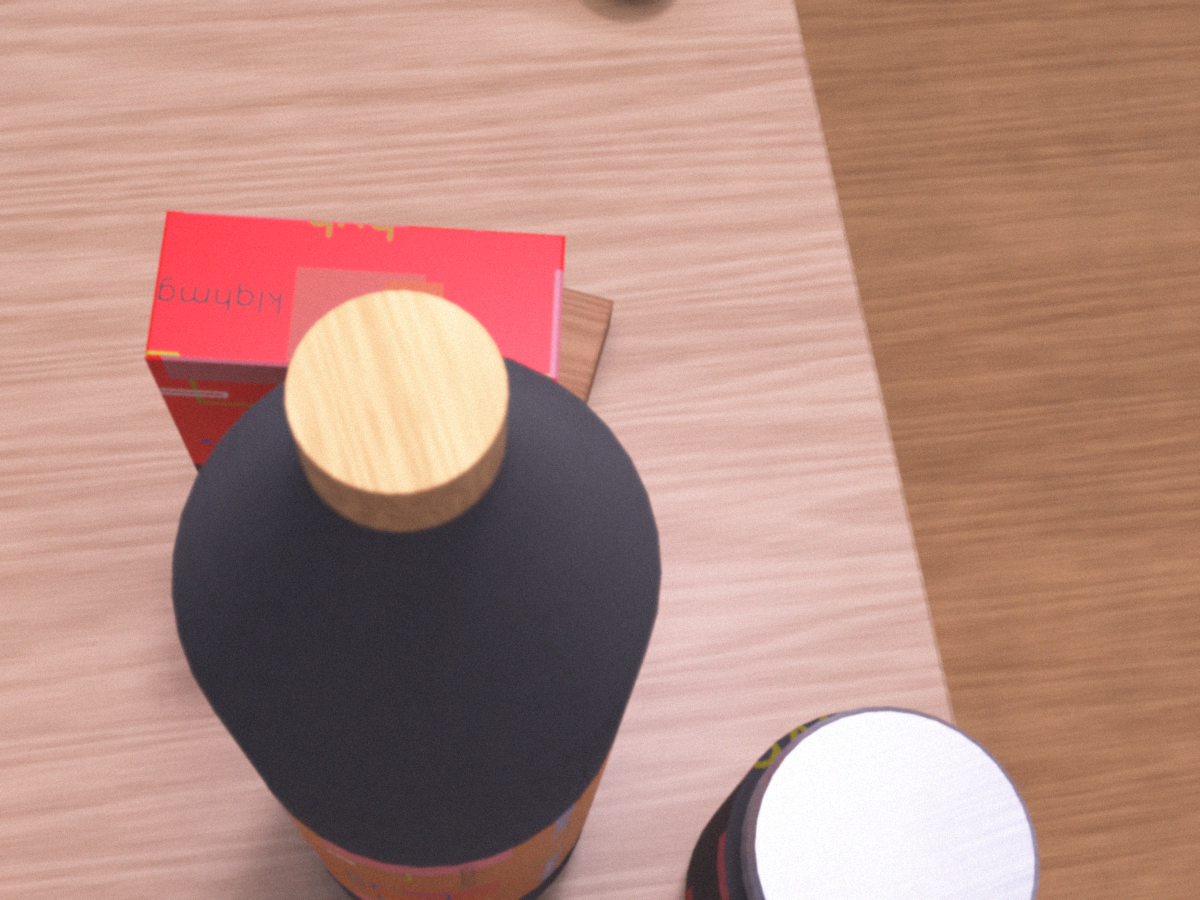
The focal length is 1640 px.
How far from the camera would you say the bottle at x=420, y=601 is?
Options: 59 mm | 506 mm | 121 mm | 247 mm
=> 247 mm
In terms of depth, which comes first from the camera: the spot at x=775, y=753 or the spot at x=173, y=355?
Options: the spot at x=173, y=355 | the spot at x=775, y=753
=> the spot at x=173, y=355
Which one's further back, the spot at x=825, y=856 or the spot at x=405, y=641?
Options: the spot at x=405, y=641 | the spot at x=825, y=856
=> the spot at x=825, y=856
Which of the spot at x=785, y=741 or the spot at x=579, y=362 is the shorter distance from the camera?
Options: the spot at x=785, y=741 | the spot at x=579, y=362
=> the spot at x=785, y=741
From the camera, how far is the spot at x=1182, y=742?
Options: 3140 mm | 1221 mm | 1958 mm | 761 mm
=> 1221 mm
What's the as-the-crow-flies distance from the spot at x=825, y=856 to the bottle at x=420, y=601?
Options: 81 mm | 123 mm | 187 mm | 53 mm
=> 187 mm
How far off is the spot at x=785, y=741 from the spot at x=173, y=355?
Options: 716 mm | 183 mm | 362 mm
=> 183 mm
